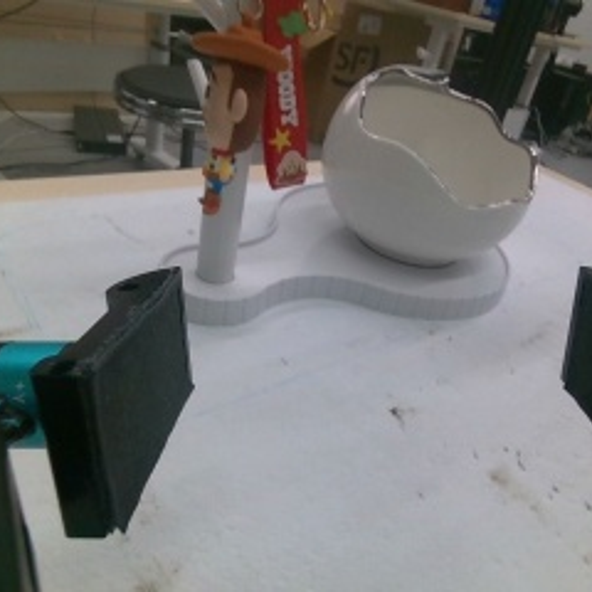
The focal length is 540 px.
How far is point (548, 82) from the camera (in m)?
3.524
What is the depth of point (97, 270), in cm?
28.5
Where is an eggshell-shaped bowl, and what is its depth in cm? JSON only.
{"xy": [425, 173], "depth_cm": 28.5}
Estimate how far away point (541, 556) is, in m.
0.196
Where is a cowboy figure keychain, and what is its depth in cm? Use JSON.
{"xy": [233, 85], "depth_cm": 19.7}
